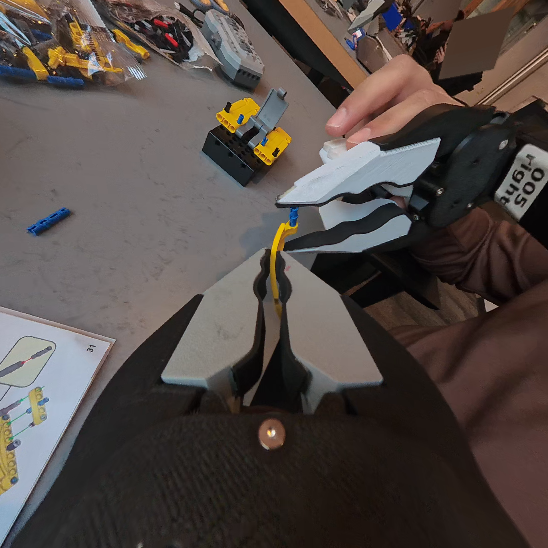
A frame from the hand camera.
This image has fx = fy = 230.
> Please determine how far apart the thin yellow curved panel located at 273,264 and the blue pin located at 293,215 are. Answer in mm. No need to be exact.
37
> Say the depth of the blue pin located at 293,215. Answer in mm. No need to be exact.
147
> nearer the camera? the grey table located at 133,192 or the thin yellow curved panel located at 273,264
thin yellow curved panel
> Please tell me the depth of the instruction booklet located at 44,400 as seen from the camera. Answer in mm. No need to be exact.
112
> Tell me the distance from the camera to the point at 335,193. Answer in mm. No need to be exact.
138
